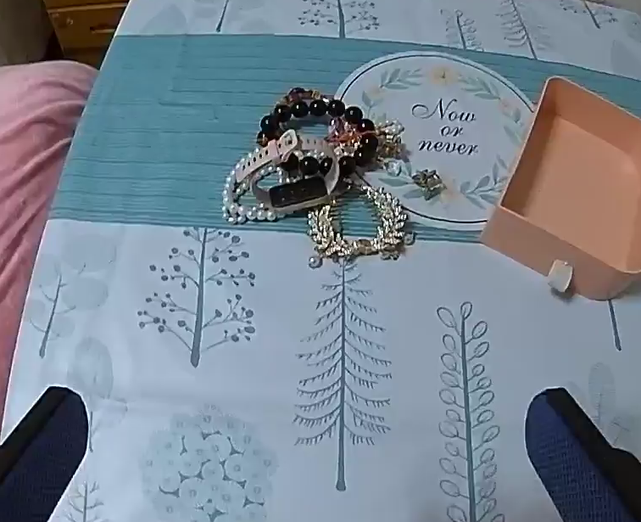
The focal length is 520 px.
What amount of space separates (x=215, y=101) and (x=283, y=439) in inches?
11.66

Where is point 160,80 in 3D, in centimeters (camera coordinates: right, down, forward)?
(-15.2, -17.2, 46.2)

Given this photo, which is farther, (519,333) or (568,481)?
(519,333)

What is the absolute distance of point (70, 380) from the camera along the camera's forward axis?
331 millimetres

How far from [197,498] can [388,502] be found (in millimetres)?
120

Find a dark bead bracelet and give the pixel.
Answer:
(316, 112)

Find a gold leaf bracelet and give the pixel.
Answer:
(359, 231)

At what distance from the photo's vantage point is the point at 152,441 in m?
0.317

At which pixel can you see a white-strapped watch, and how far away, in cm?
(295, 188), 39.0 cm

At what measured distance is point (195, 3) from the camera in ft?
1.702

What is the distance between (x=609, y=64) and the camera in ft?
1.650

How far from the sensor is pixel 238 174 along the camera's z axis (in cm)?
36.4

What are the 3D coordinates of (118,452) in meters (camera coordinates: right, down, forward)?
(-0.132, 0.128, 0.311)

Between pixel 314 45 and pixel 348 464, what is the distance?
15.10 inches

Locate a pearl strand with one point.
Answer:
(240,201)

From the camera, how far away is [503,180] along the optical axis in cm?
41.9

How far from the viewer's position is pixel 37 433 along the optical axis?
8.6cm

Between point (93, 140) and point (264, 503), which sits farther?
point (93, 140)

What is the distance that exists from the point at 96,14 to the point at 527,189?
1250 mm

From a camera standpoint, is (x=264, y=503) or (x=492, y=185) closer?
(x=264, y=503)

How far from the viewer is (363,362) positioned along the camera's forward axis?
13.65 inches
